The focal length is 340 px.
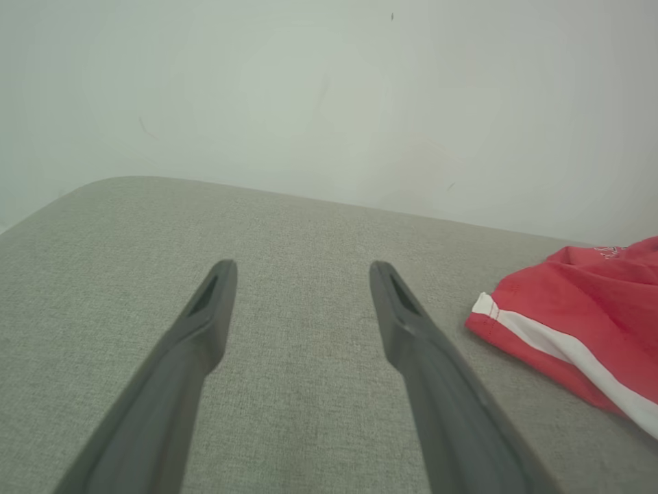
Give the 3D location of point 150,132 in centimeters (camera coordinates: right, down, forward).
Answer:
(-33.2, -21.4, 59.0)

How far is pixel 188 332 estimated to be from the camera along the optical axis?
0.253 ft

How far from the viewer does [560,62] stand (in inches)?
22.56

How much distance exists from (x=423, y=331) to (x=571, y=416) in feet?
0.728

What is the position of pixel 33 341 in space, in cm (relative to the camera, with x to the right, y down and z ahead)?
(-19.9, 6.3, 19.6)

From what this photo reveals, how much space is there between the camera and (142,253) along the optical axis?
0.289m

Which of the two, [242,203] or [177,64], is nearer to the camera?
[242,203]

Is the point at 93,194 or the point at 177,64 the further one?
the point at 177,64

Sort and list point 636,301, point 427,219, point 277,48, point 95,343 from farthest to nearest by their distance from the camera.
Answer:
point 277,48, point 427,219, point 636,301, point 95,343

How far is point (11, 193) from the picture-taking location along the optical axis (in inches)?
24.80

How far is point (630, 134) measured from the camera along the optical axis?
0.632m

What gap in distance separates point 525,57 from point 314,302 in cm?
56.2

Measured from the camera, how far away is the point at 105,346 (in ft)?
0.666

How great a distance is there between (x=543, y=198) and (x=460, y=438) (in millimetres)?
740

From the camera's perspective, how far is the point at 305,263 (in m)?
0.314

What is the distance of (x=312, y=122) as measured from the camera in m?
0.597

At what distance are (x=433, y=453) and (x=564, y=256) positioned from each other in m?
0.389

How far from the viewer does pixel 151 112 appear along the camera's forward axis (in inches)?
22.63

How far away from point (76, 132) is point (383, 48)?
1.888 ft

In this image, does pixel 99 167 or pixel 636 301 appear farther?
pixel 99 167

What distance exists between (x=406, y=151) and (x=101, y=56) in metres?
0.558

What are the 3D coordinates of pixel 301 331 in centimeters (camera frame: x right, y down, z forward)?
(-2.1, 6.3, 24.4)

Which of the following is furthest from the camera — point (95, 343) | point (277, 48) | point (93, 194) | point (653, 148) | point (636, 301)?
point (653, 148)
